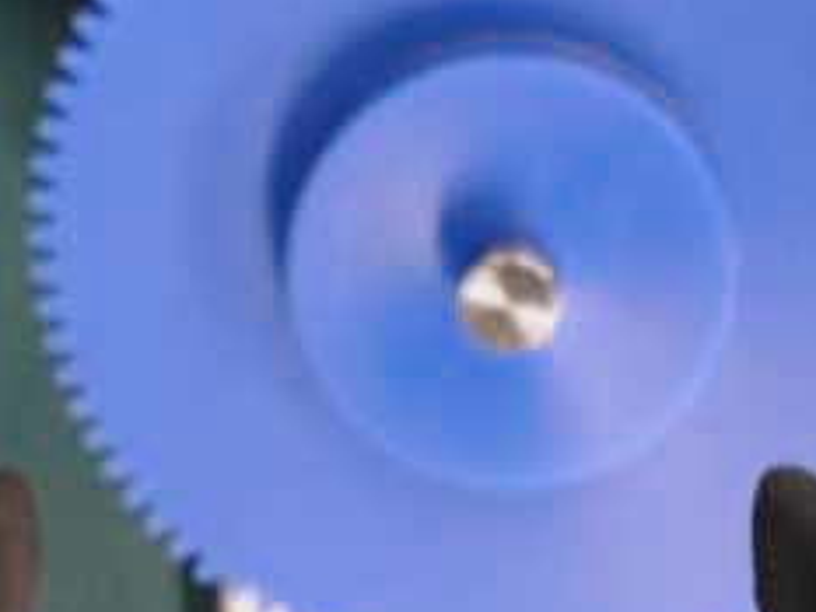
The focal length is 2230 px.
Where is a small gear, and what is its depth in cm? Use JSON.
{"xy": [779, 295], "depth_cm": 28.5}
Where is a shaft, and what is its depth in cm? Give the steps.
Pixel: (506, 295)
Opposite edges: (507, 246), (507, 351)
Apparent span = 351 - 246 = 105 px
Physical span ~ 1.3 cm
Depth = focal length * physical span / apparent span = 2230 * 1.3 / 105 = 27.6 cm
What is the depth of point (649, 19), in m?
0.275
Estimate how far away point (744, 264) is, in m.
0.284
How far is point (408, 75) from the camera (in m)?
0.273
